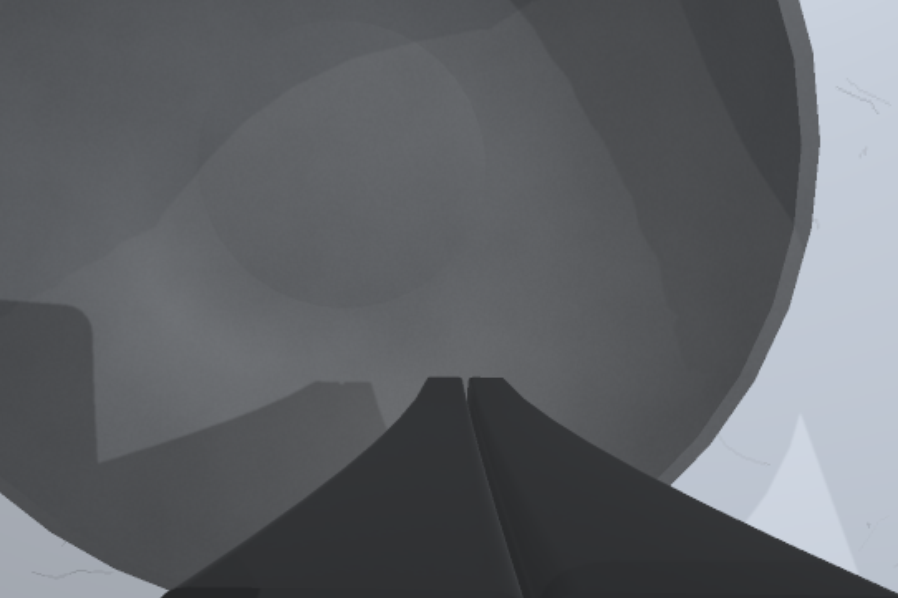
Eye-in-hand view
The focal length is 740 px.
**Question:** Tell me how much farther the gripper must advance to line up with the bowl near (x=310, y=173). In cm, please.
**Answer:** Counting only the direction the gripper points, the bowl near (x=310, y=173) is ahead of the jaw tips by 5.1 centimeters.

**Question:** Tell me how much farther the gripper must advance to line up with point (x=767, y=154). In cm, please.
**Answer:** Counting only the direction the gripper points, point (x=767, y=154) is ahead of the jaw tips by 1.1 centimeters.

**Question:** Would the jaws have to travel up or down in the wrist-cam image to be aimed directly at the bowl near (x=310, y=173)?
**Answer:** Aiming the end effector at the bowl near (x=310, y=173) requires, in the camera image, a move up.

